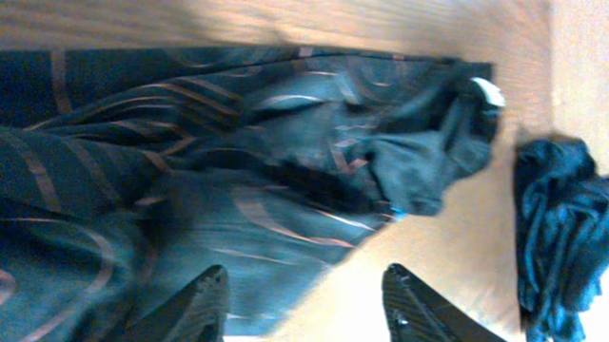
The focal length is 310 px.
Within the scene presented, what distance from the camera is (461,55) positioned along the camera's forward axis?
1.161 ft

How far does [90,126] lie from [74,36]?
0.04 meters

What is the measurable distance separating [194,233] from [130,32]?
0.09 m

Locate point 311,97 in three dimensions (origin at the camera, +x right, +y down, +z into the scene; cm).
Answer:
(0.3, -4.4, 18.3)

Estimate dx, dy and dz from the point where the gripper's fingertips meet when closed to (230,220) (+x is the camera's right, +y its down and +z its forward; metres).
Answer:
(-0.031, -0.013, 0.035)

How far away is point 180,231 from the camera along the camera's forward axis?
123 millimetres

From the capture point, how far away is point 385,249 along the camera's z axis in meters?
0.26

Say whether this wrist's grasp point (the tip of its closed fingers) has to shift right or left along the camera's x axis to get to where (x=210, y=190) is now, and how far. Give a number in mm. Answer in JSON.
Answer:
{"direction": "left", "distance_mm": 40}

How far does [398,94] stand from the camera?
237 mm

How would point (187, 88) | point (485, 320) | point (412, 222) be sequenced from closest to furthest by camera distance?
point (187, 88) < point (412, 222) < point (485, 320)

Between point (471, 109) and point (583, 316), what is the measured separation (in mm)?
456

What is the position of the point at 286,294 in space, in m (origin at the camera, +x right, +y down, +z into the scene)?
(-0.010, 0.061, 0.152)

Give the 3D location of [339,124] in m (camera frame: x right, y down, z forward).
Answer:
(0.020, -0.029, 0.191)

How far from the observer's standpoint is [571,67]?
1.972ft

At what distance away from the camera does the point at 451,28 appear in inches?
13.28

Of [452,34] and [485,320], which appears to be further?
[485,320]

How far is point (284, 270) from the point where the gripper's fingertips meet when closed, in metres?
0.06

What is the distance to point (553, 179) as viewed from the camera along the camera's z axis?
0.45m

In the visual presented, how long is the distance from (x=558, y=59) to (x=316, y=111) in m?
0.69

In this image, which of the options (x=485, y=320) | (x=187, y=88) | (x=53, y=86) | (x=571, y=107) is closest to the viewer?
(x=53, y=86)

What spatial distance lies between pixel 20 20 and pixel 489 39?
1.554 ft

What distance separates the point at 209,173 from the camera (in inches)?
5.43

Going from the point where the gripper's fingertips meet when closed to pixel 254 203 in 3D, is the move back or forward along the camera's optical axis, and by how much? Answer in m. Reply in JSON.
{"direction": "forward", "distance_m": 0.043}

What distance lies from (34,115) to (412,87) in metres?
0.23

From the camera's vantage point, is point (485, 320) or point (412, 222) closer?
point (412, 222)

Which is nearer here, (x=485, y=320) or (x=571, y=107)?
(x=485, y=320)

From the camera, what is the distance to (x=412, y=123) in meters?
0.23
